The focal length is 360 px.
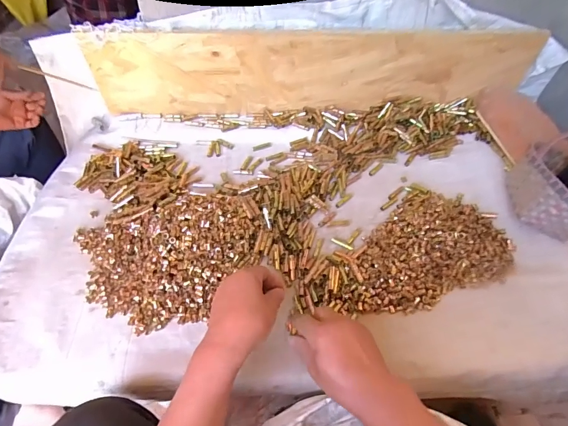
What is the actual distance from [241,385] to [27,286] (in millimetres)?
370

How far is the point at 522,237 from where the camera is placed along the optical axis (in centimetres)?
59.5

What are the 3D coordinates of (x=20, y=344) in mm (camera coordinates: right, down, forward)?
(-365, 182, 495)

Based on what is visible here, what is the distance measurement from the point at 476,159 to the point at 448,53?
0.712ft

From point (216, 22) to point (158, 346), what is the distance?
0.584 meters

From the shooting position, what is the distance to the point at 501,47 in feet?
2.372

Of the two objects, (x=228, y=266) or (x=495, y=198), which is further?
(x=495, y=198)

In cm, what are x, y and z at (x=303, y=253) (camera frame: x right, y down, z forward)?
(3.2, 6.6, 57.4)

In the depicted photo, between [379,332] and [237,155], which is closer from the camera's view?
[379,332]

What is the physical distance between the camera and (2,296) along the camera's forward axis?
539 mm

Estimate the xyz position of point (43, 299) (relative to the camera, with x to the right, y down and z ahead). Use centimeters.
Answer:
(-36.2, 13.1, 53.8)

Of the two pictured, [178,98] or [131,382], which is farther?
[178,98]

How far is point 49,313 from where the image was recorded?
0.523 m

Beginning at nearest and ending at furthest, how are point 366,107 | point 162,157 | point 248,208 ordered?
point 248,208 < point 162,157 < point 366,107

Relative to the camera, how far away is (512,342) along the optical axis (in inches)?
19.30

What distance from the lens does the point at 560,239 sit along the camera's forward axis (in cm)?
56.9

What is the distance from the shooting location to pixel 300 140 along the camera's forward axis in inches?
30.48

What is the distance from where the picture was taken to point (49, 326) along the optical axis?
50.7 cm

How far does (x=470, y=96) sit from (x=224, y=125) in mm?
545

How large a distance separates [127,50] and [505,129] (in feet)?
2.504

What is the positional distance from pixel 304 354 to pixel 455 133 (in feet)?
1.879

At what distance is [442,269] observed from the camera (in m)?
0.549

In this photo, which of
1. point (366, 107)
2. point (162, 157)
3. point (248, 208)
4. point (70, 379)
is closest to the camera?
point (70, 379)
